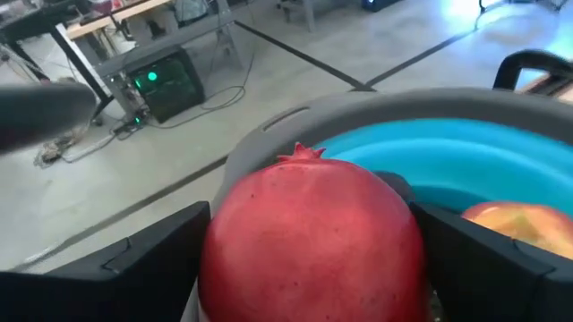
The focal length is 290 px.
depth check: the red pomegranate at (308, 237) vs pixel (137, 96), which is farther
pixel (137, 96)
Give me the depth of pixel (447, 117).
about 0.5 ft
Depth to pixel (459, 16), please.
about 8.9 ft
